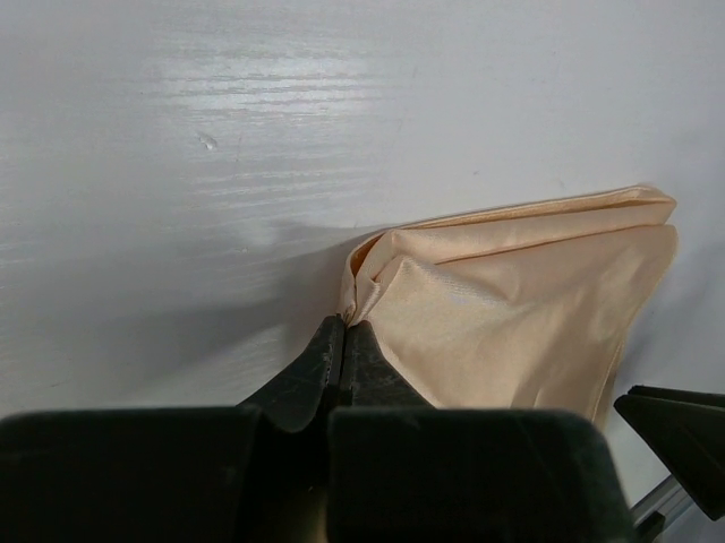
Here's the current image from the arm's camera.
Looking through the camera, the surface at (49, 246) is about 4.4 inches away.
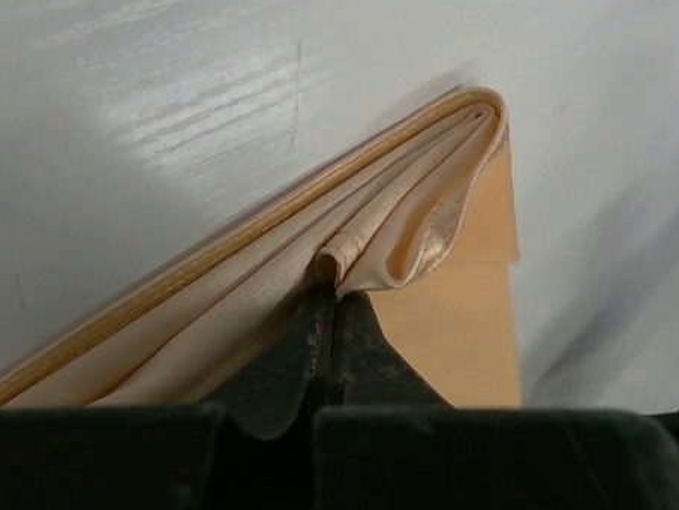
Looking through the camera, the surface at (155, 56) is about 4.1 inches away.
